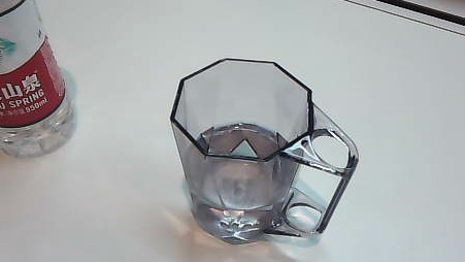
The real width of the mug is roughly 9.3 centimeters.
